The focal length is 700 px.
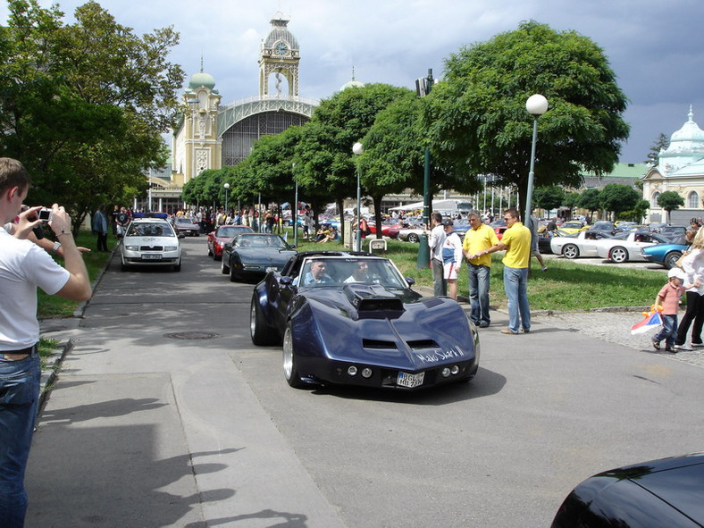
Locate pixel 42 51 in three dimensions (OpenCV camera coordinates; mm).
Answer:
(-9062, -6224, 20406)

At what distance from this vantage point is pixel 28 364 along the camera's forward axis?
3.21 metres

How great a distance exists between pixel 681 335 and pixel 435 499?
676cm

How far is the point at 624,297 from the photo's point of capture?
14.5 m

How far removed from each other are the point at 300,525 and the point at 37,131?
16590 millimetres

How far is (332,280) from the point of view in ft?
28.7

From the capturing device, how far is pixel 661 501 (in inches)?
98.0

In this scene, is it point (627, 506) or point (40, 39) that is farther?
point (40, 39)

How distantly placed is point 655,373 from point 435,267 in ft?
17.6

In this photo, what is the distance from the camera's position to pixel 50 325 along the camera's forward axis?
1109cm

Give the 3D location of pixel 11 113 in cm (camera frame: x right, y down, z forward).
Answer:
(-894, -394, 1828)

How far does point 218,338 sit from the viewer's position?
33.8 ft

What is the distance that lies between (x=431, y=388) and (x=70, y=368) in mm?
4154

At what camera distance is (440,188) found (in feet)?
90.9

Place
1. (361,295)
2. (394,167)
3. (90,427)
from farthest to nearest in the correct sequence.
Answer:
(394,167) → (361,295) → (90,427)

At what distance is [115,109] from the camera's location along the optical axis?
19641 mm

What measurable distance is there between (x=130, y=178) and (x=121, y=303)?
25.5 meters

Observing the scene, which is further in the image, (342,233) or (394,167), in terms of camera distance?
(342,233)

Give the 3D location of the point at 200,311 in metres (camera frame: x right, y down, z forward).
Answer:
(-2.91, 0.91, 13.38)

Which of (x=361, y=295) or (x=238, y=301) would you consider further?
(x=238, y=301)

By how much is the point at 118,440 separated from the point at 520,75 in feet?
44.8

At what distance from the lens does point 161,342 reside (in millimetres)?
9859

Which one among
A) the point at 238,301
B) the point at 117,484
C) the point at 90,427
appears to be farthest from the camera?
the point at 238,301
